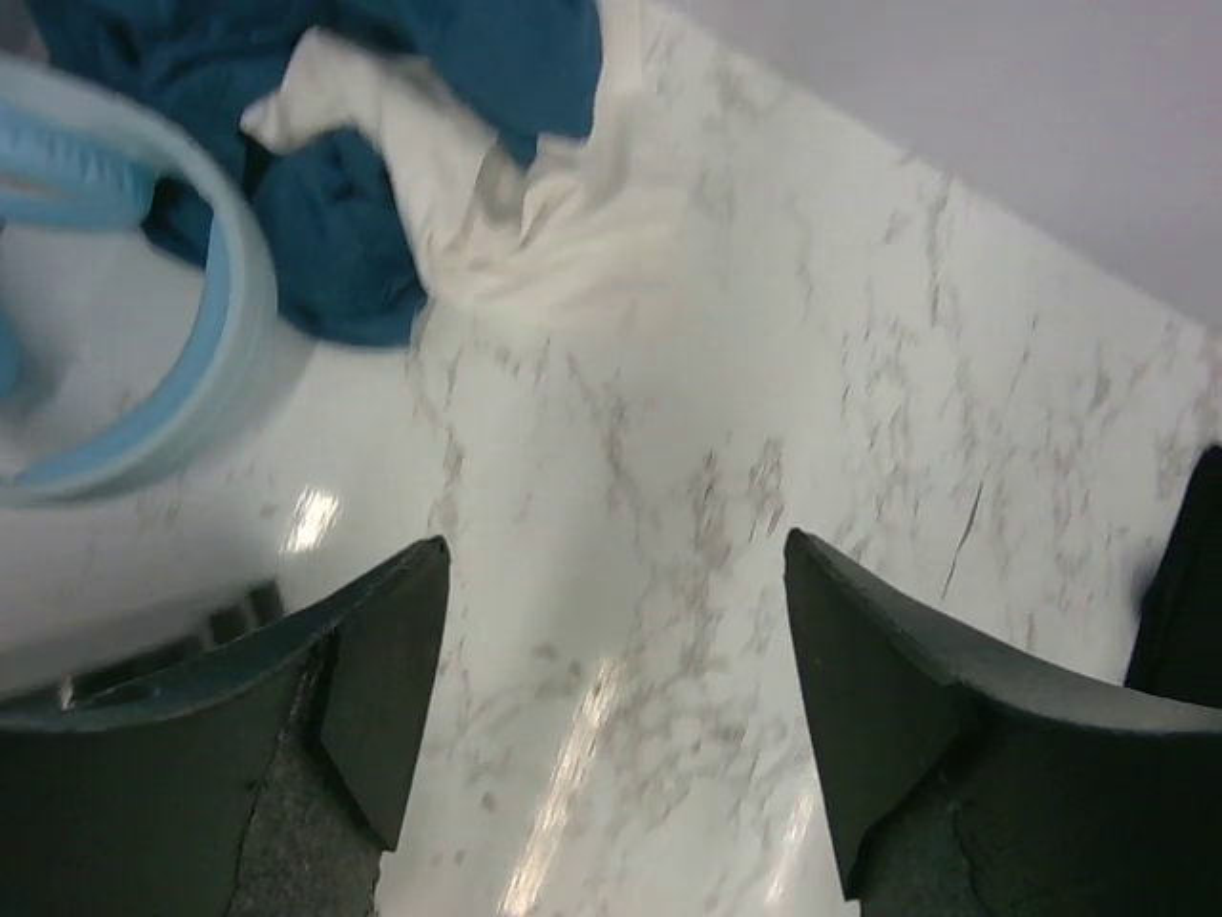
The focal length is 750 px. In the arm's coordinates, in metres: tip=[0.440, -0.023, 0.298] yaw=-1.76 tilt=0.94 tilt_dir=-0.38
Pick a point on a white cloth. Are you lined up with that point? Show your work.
White cloth: pixel (554, 243)
Where the gripper would land if it went straight down: (497, 510)
Offset right in the image ≈ 0.030 m
Offset up in the image ≈ 0.150 m
Image right, in the arm's axes = (cos(yaw), sin(yaw)) = (cos(-1.76), sin(-1.76)) = (-0.188, -0.982)
Image up, in the arm's axes = (-sin(yaw), cos(yaw)) = (0.982, -0.188)
Move = offset right × image right + offset up × image up = 0.030 × (-0.188, -0.982) + 0.150 × (0.982, -0.188) = (0.142, -0.058) m
New position = tip + move = (0.440, -0.023) + (0.142, -0.058) = (0.582, -0.081) m
Length of the move = √(0.142² + (-0.058)²) = 0.153 m
Lined up (within 0.02 m)? 0.153 ≥ 0.02, so no
